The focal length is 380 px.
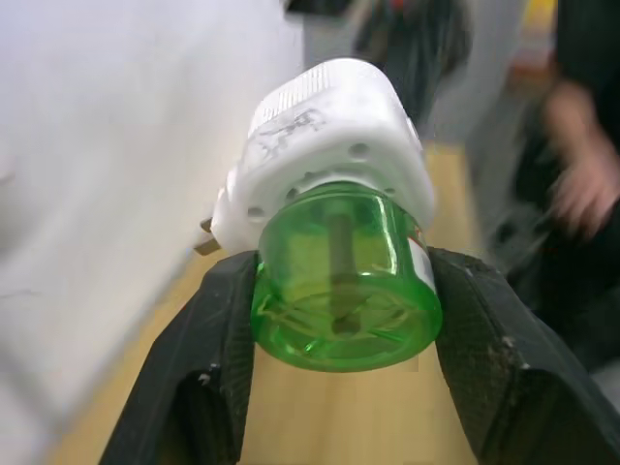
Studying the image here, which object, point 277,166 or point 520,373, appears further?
point 277,166

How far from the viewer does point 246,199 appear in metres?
0.10

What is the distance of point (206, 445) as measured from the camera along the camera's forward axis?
0.06 m

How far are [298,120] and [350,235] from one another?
36 mm

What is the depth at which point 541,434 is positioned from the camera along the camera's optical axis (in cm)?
5.9

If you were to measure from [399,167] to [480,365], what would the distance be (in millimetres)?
49

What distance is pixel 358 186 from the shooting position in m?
0.09

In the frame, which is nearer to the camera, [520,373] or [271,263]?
[520,373]

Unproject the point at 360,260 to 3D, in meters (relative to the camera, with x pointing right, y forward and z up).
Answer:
(0.010, 0.076, -0.006)

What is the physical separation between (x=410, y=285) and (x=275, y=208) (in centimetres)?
4.2

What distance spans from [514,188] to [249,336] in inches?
36.74

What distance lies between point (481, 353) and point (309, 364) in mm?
42

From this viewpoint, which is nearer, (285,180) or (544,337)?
(544,337)

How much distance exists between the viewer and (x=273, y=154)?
9.5 cm

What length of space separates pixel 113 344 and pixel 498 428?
0.30m

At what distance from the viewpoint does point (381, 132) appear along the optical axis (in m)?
0.09

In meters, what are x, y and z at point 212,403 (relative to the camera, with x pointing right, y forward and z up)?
(-0.016, 0.061, -0.027)

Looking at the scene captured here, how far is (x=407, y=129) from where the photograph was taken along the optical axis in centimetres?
10.2

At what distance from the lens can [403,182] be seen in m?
0.10

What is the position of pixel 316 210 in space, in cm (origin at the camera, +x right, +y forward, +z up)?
(0.1, 8.5, 0.4)

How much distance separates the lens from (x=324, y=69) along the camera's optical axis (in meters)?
0.12
